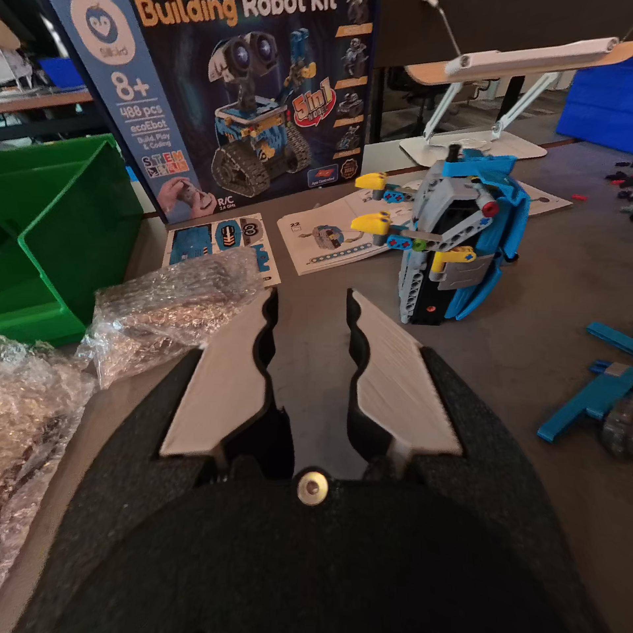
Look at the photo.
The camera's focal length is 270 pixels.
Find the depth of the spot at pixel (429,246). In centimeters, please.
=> About 16.8 cm
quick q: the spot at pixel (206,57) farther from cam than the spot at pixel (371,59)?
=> No
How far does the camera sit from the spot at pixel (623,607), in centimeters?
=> About 11.7 cm
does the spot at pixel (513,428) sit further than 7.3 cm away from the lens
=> Yes
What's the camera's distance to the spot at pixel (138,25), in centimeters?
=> About 24.5 cm
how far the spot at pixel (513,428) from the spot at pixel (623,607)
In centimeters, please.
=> About 7.8 cm
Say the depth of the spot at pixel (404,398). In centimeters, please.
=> About 7.5 cm
